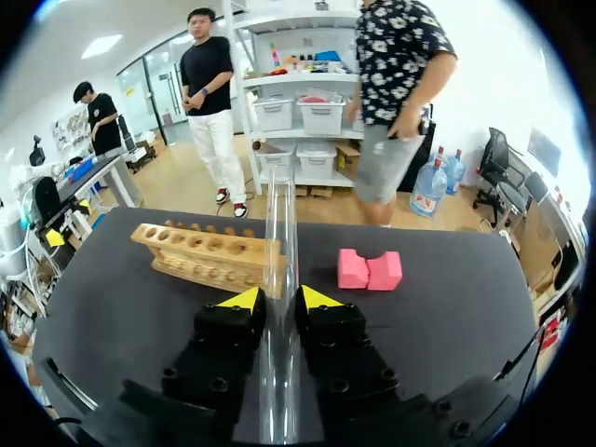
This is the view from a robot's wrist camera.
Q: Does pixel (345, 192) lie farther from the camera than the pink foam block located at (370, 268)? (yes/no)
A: Yes.
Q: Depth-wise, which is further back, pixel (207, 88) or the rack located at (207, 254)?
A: Pixel (207, 88), it's more distant.
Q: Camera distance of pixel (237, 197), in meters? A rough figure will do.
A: Around 1.56 m.
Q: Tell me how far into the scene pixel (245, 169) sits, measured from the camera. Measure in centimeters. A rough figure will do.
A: It's about 218 cm away.
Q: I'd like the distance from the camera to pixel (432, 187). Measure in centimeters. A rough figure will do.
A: 116 cm, roughly.
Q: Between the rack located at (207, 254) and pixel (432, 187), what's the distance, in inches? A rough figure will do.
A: Around 61 in.
